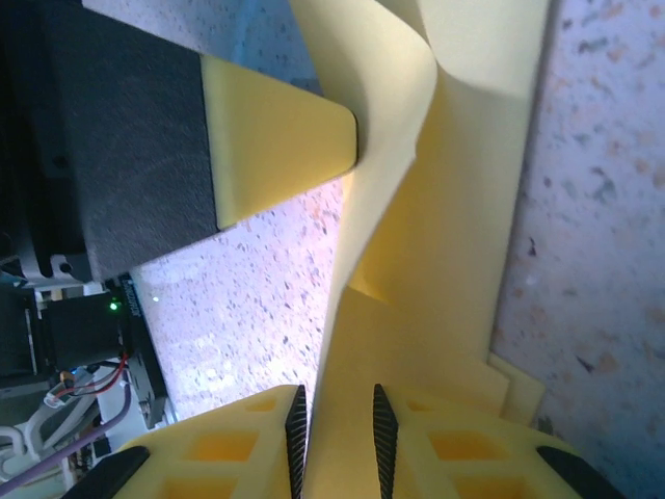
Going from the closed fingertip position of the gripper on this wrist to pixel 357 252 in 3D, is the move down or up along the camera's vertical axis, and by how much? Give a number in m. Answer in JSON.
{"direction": "up", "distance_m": 0.035}

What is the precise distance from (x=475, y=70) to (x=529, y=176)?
0.076 ft

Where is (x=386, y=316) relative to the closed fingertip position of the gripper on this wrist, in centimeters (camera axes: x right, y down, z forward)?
(1.2, -1.9, 1.1)

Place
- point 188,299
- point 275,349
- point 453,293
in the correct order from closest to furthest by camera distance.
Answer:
point 453,293 → point 275,349 → point 188,299

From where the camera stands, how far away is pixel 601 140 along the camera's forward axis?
0.207 ft

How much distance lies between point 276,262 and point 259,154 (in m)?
0.070

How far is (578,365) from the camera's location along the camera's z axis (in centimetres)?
7.0

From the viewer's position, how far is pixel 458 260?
3.41 inches

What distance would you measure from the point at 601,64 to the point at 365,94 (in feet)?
0.172

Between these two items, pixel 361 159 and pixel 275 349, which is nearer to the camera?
pixel 361 159

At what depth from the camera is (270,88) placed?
85mm

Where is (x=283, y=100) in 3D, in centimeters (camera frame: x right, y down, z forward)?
(-1.1, -3.3, 8.7)

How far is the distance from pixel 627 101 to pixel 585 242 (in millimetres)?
22

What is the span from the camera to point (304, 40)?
4.76 inches

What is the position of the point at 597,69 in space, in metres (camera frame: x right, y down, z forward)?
(0.041, -0.029, 0.062)

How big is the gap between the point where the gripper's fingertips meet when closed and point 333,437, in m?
0.021

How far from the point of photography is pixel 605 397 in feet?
0.221

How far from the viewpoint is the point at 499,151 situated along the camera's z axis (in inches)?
3.01

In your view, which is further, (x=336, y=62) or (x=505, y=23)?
(x=336, y=62)

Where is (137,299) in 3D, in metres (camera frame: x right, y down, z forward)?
(-0.180, 0.042, 0.371)

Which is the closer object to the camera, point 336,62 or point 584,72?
point 584,72

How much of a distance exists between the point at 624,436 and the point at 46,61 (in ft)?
0.409

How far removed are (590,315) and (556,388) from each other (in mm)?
16

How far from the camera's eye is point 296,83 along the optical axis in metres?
0.128

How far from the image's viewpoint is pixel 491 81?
76 mm

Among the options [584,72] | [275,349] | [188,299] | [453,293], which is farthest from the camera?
[188,299]

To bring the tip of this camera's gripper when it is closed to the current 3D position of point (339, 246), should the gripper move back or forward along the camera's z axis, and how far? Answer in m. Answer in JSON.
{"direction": "forward", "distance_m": 0.025}
